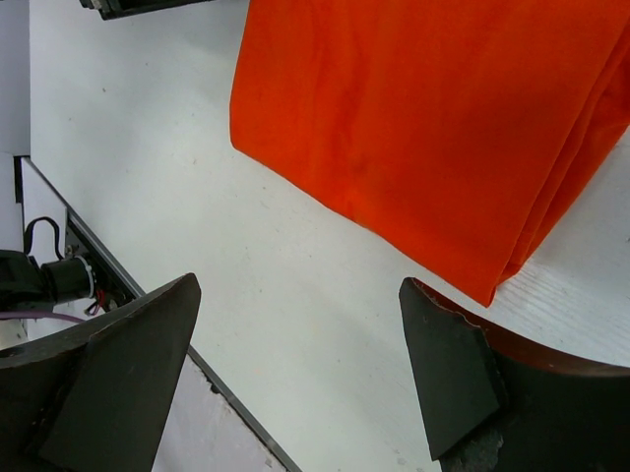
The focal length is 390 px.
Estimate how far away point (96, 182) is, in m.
0.530
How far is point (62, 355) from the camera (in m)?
0.071
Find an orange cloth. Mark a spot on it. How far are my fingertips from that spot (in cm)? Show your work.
Where the fingertips would meet: at (298, 284), depth ~ 14.9 cm
Orange cloth: at (449, 123), depth ~ 20.4 cm
Ahead = object depth - fingertip depth = 20.4 - 14.9 = 5.5 cm
Right of the fingertips ~ 7.8 cm
Down from the fingertips ~ -8.0 cm
Distance = sqrt(ahead**2 + right**2 + down**2) = sqrt(5.5**2 + 7.8**2 + (-8.0)**2) = 12.5 cm
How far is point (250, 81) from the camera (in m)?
0.274
